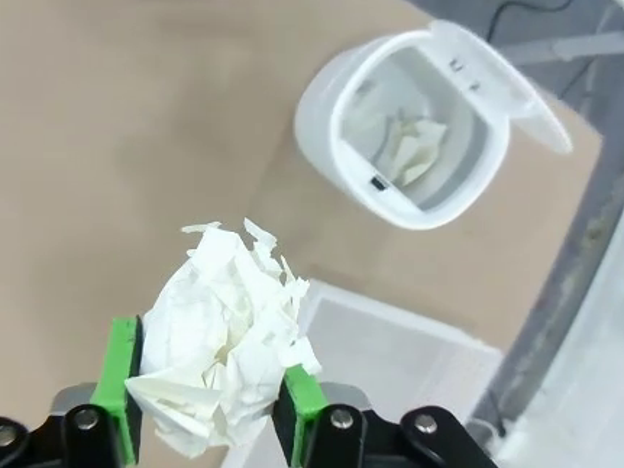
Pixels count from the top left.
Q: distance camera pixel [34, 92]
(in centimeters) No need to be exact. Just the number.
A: 42
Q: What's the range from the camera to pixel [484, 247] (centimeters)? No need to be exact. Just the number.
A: 56
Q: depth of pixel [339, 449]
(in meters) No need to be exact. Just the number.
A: 0.09
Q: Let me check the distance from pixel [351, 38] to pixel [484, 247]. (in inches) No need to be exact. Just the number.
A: 10
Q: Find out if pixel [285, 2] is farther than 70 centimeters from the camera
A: No.
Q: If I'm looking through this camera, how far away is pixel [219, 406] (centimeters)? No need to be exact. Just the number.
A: 12
